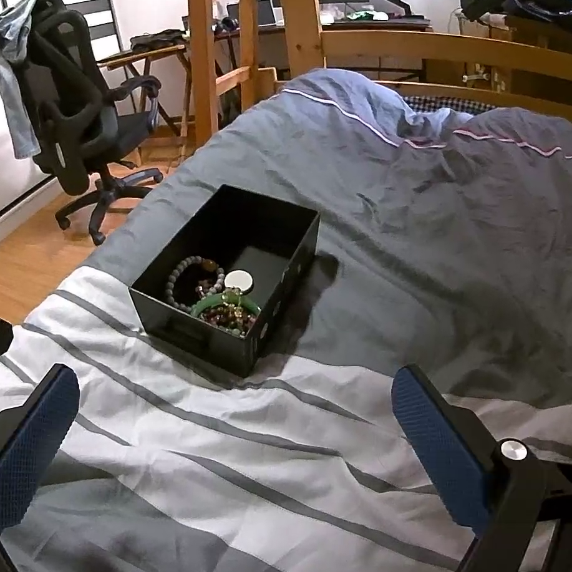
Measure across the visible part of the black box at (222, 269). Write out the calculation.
Real size ≈ 19.4 cm
Endpoints: (176, 356), (263, 195)
Size in pixels = √((263 − 176)² + (356 − 195)²) = 183 px
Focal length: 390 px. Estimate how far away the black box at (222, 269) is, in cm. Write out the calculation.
Distance = focal length × real size / size in pixels = 390 × 19.4 / 183 = 41.3 cm
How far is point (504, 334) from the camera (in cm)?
29.3
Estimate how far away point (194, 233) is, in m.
0.404
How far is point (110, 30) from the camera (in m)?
2.320
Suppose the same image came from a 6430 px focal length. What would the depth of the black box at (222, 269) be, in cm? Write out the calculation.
Distance = focal length × real size / size in pixels = 6430 × 19.4 / 183 = 681.7 cm
